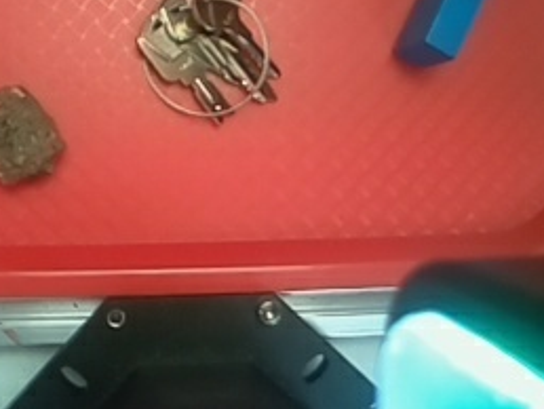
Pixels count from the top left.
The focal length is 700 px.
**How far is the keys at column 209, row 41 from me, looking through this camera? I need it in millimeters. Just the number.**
276

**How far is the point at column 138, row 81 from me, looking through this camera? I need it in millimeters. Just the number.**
278

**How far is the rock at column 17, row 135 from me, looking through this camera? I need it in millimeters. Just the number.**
246

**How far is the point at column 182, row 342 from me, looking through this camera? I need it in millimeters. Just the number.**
273

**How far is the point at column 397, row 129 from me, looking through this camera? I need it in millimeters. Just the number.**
302

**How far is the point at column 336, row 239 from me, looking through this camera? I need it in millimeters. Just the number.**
299

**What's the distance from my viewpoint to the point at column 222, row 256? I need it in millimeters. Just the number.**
283

